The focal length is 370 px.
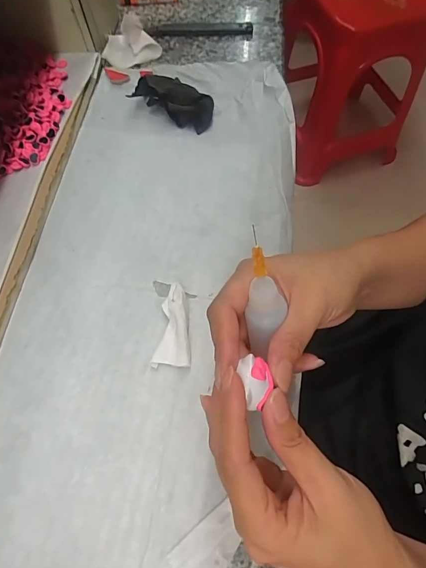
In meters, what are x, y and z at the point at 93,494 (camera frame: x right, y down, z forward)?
(-0.083, 0.145, 0.254)

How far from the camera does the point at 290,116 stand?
0.402 meters

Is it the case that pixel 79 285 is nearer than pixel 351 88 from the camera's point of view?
Yes

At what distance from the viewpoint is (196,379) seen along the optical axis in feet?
0.936

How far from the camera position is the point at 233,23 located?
475 mm

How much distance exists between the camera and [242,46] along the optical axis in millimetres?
464

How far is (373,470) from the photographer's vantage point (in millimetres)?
348

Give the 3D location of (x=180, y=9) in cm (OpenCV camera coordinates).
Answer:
(-4.6, -37.9, 49.9)

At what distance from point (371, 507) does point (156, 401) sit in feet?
0.519

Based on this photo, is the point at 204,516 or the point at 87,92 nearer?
the point at 204,516

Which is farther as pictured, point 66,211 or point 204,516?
point 66,211

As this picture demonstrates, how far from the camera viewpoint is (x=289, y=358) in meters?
0.188

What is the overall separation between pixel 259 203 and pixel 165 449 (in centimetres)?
23.2

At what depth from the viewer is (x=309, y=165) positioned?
4.188 ft

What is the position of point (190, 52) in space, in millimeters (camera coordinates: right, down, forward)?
(-29, -292, 455)

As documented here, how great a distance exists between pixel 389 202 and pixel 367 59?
0.691m

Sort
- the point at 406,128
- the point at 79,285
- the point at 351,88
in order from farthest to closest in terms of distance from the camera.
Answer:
the point at 406,128 → the point at 351,88 → the point at 79,285

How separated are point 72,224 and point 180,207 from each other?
0.104m

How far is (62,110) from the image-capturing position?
1.262 ft

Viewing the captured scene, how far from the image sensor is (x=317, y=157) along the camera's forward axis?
1.257 m

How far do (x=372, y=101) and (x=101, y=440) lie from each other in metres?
1.330

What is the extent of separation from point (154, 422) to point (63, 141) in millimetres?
288

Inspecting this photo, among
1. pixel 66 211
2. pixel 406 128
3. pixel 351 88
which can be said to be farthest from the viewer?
pixel 406 128
